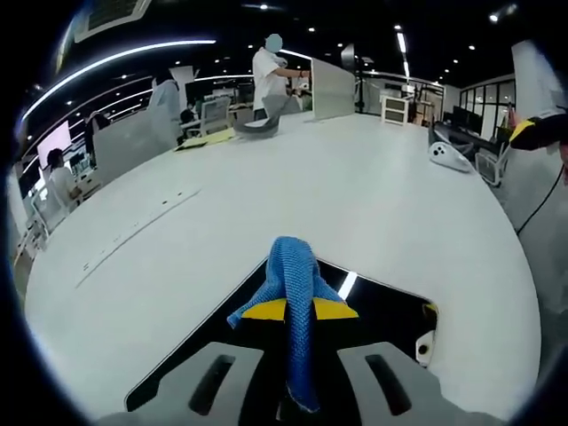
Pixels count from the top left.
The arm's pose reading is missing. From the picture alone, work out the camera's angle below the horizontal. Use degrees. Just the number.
35
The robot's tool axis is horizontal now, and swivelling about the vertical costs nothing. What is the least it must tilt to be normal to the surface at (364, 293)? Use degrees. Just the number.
89
